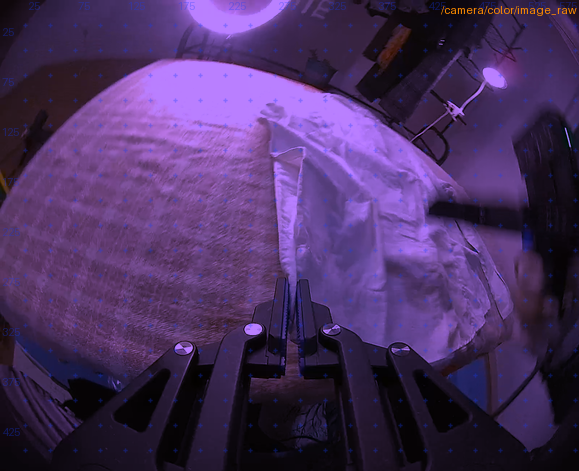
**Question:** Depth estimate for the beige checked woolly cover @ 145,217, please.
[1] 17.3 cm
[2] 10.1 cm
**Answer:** [1] 17.3 cm

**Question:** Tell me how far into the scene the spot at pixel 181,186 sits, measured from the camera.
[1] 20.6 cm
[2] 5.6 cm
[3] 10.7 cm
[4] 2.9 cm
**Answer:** [1] 20.6 cm

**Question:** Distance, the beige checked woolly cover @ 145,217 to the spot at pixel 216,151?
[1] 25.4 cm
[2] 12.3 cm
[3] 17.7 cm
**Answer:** [2] 12.3 cm

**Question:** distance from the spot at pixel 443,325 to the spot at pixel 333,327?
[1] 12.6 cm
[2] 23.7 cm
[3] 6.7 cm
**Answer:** [2] 23.7 cm

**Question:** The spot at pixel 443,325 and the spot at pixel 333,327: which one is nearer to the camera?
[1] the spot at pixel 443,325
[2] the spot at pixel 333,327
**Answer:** [2] the spot at pixel 333,327

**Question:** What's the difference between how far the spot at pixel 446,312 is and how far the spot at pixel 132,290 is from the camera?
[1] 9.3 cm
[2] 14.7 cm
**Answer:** [1] 9.3 cm

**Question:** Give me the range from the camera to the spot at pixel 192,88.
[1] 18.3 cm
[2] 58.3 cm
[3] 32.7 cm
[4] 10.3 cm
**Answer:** [3] 32.7 cm

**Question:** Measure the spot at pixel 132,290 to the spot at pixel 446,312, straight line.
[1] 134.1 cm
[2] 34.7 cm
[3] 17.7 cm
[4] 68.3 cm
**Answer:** [2] 34.7 cm

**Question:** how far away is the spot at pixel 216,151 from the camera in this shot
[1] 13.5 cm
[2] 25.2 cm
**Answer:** [2] 25.2 cm

